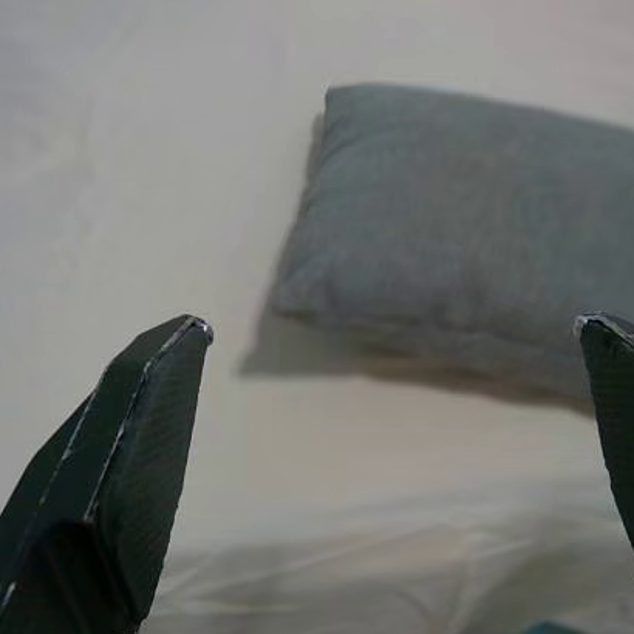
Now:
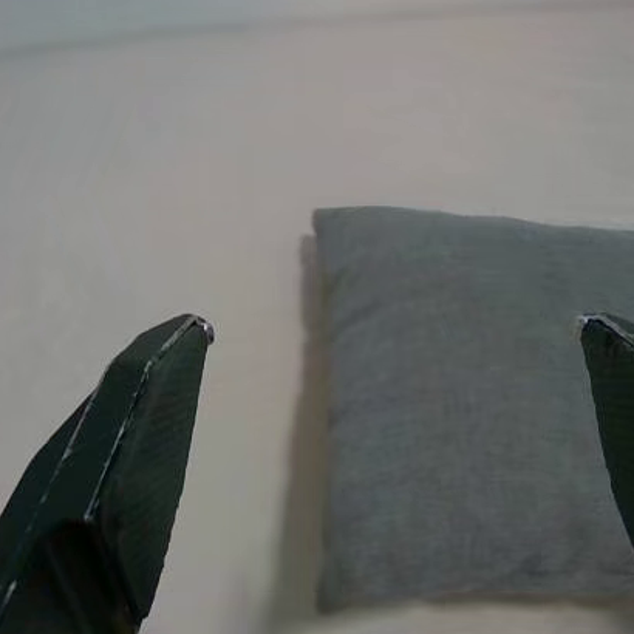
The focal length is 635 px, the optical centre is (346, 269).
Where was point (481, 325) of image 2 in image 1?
[441, 153]
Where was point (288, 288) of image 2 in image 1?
[301, 148]
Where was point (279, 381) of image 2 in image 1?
[282, 212]
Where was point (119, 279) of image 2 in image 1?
[162, 126]
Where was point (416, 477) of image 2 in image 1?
[367, 239]
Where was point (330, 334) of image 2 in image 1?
[323, 158]
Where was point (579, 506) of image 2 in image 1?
[486, 275]
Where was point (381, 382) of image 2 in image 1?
[354, 182]
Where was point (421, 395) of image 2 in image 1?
[382, 191]
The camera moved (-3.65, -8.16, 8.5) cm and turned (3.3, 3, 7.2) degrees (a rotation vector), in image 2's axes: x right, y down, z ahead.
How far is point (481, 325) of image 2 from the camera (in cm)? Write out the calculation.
Match in image 1: (441, 153)
Lens distortion: small
Corrected for the turn = (441, 153) rotated by (-3.3, -3, -7.2) degrees = (394, 182)
Parallax in y = 182 - 325 = -143 px
Pixels from centre = 182 - 269 = -87 px
Depth = (focal length × move down - pixels from centre × move ahead) / parallax = (635 × (-8.16) - (-87) × 8.5) / (-143) = (-5181.6 - (-739.5)) / (-143) = -4442.1 / (-143) = 31.1 cm
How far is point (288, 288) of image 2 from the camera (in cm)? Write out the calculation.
Match in image 1: (301, 148)
Lens distortion: small
Corrected for the turn = (301, 148) rotated by (-3.3, -3, -7.2) degrees = (256, 193)
Parallax in y = 193 - 288 = -95 px
Pixels from centre = 193 - 269 = -76 px
Depth = (focal length × move down - pixels from centre × move ahead) / parallax = (635 × (-8.16) - (-76) × 8.5) / (-95) = (-5181.6 - (-646)) / (-95) = -4535.6 / (-95) = 47.7 cm
